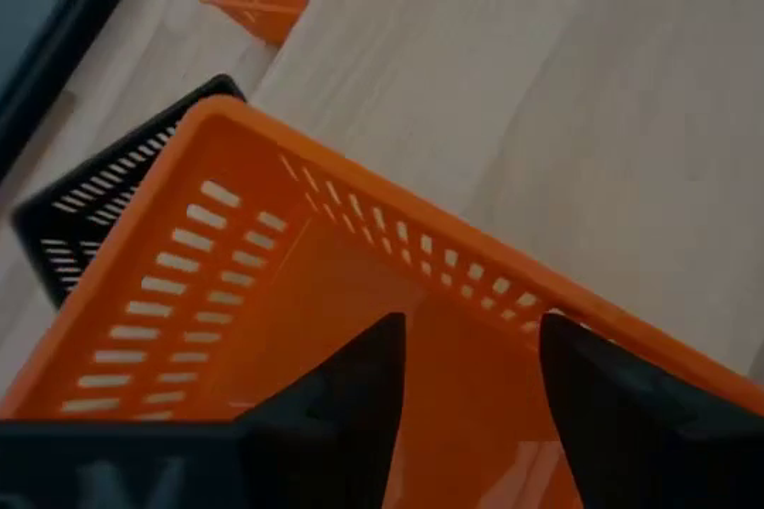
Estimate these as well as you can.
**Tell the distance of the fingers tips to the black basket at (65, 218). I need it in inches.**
12.2 in

